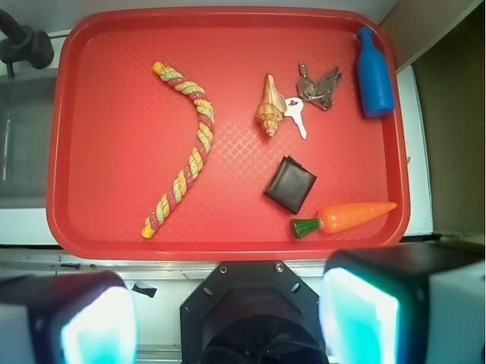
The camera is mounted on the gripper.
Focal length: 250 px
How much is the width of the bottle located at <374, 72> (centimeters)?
3.5 cm, roughly.

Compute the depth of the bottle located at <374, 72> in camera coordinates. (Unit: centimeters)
Looks like 28.2 cm.

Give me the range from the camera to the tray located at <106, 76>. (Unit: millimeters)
Maybe 298 mm.

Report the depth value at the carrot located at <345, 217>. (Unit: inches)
10.3 in from the camera.

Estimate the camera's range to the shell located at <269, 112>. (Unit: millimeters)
Around 262 mm.

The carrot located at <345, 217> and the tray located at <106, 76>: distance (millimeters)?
Just about 323 mm.

